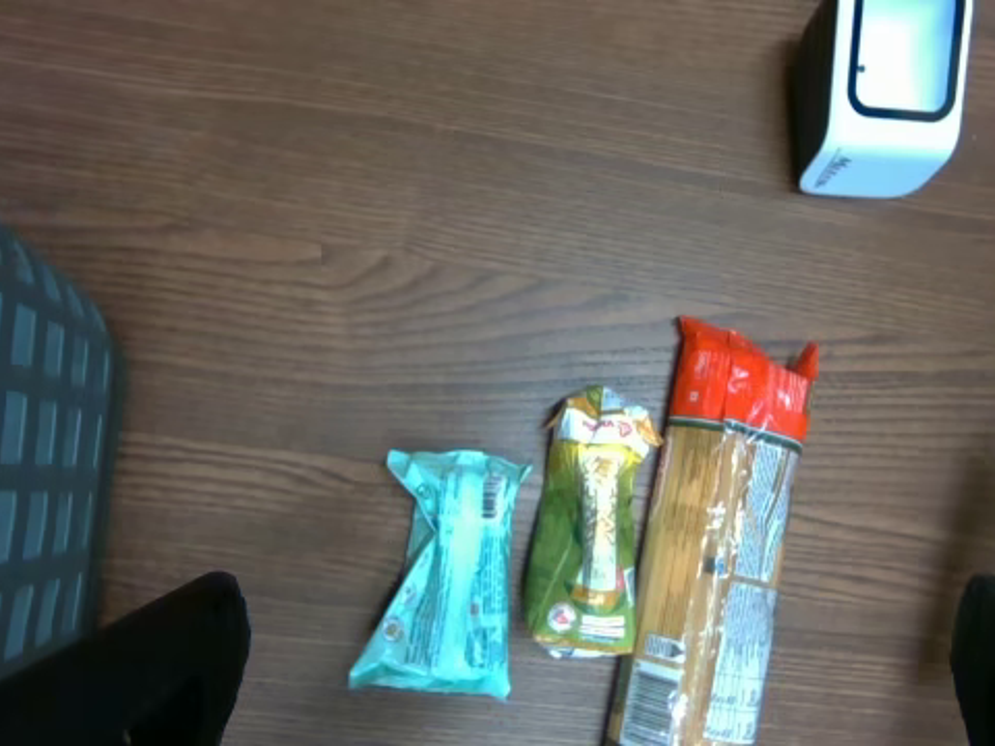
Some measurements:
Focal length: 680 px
(1) from the fingertips, is the pale green packet at <436, 649> under 25 inches away
Solution: Yes.
